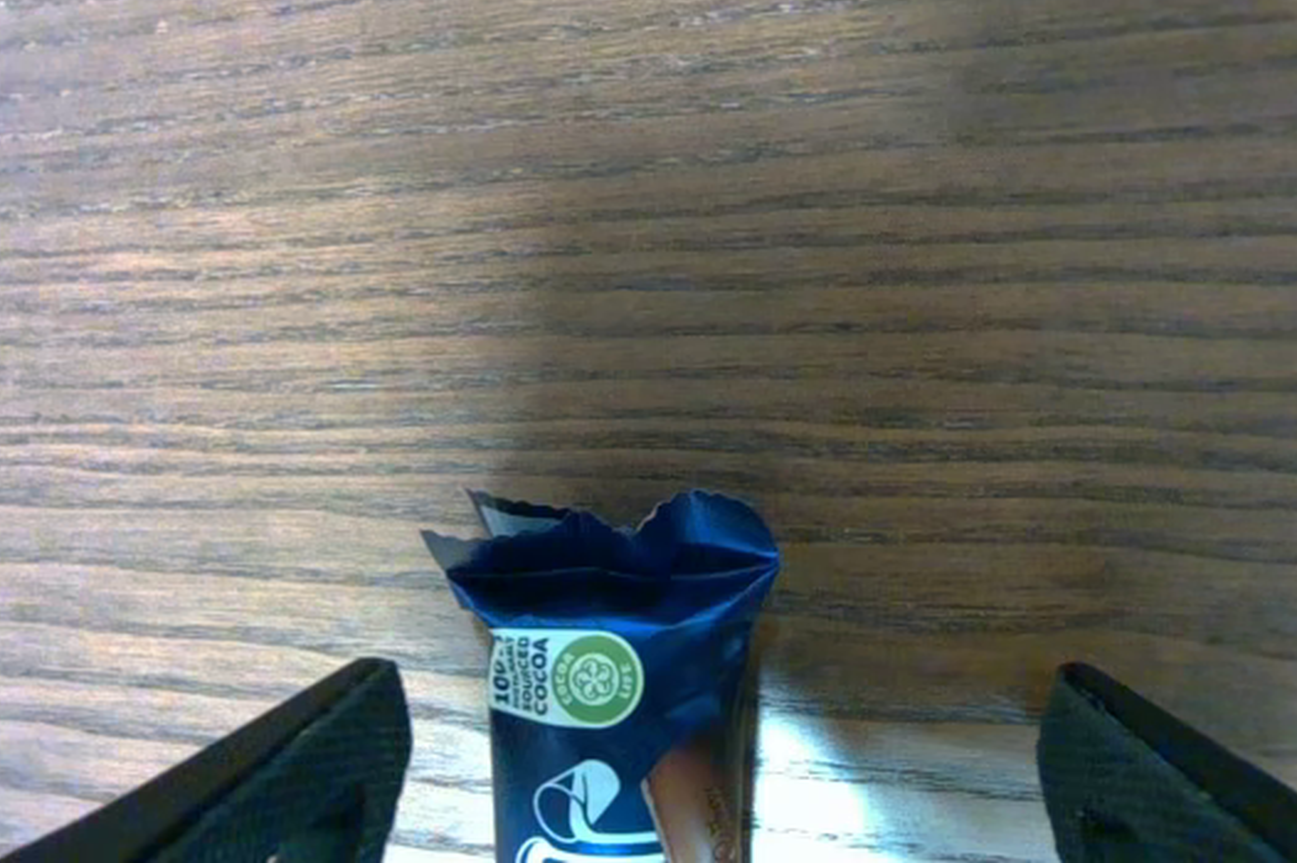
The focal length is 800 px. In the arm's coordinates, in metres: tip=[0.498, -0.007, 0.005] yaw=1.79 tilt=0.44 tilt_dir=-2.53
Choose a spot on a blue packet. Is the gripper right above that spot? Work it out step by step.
Blue packet: at (620, 607)
Spot straight below the gripper: (707, 703)
Offset right in the picture ~ -0.008 m
Offset up in the picture ~ 0.013 m
Picture right, in the arm's axes = (cos(yaw), sin(yaw)) = (cos(1.79), sin(1.79)) = (-0.217, 0.976)
Picture up, in the arm's axes = (-sin(yaw), cos(yaw)) = (-0.976, -0.217)
Move = offset right * picture right + offset up * picture up = -0.008 * (-0.217, 0.976) + 0.013 * (-0.976, -0.217) = (-0.011, -0.011) m
Target = tip + move = (0.498, -0.007) + (-0.011, -0.011) = (0.487, -0.018) m
Distance to move = sqrt((-0.011)**2 + (-0.011)**2) = 0.016 m
Lined up (within 0.02 m)? 0.016 < 0.02, so yes
